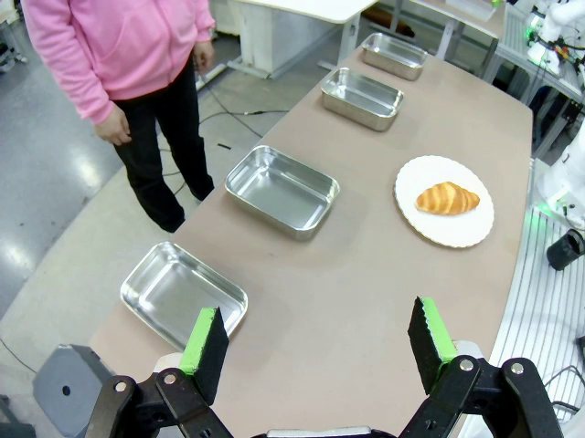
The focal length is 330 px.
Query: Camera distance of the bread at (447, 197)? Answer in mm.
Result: 591 mm
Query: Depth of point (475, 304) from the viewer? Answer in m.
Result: 0.528 m
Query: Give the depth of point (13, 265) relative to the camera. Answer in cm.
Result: 142.3 cm
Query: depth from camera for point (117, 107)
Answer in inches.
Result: 32.3 in
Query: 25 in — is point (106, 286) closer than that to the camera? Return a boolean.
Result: false
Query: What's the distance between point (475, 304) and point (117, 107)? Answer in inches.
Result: 39.7 in
